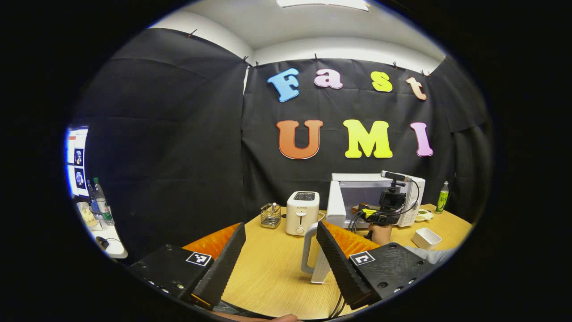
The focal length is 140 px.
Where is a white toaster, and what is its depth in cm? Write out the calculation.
Position in the image: (302, 205)
Edges: (286, 212), (318, 214)
Span in the image = √((318 − 286)² + (214 − 212)²) = 32 px
Actual span ≈ 11.1 cm
Depth = focal length × actual span / span in the image = 140 × 11.1 / 32 = 48.6 cm
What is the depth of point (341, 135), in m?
0.862
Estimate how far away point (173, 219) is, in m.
0.522
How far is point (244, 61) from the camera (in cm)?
89.7
